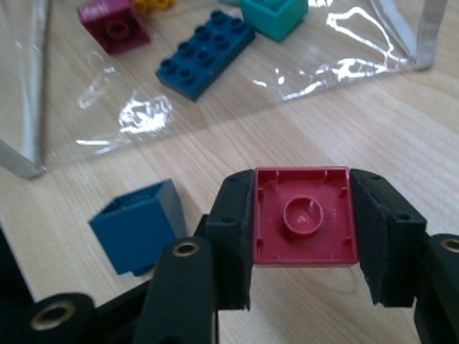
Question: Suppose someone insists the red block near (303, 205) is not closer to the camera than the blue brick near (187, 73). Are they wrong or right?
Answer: Wrong.

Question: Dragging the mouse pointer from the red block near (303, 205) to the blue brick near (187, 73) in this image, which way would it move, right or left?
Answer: Left.

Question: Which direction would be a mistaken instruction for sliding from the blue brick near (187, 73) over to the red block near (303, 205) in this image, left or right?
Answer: Left.

